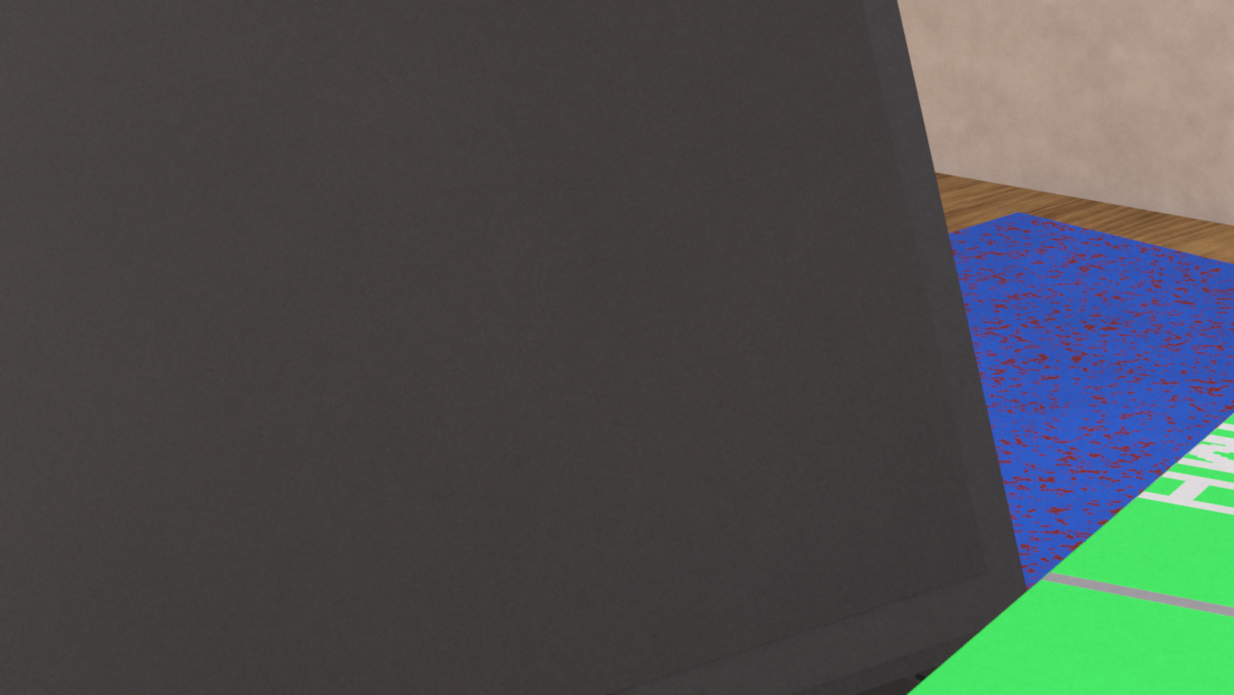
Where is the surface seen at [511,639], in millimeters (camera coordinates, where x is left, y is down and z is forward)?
(16, 45, 630)

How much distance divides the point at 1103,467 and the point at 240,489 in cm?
26.7

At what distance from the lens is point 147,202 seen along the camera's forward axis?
0.595m

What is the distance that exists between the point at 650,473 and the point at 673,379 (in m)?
0.016

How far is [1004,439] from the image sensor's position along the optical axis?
2.736ft

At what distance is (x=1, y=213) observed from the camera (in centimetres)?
57.9

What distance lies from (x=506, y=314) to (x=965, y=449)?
0.102m

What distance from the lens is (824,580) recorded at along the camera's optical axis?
2.213 ft

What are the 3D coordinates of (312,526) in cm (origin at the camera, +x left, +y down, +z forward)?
(4.5, 2.6, 60.7)

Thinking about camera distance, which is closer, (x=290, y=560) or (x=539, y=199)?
(x=290, y=560)

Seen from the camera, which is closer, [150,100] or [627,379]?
[150,100]

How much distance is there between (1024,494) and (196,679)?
254mm

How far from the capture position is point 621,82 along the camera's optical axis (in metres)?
0.659

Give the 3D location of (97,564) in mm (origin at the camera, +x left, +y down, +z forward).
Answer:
(73, 31, 582)

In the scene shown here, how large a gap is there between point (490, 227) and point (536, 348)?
20 millimetres

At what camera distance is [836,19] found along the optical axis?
69.2 cm

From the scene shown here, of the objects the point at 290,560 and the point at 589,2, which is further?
the point at 589,2

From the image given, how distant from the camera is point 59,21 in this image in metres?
0.589

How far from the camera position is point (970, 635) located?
695 mm

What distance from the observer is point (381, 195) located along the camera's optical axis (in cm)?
62.4

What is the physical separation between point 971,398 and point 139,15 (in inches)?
6.95
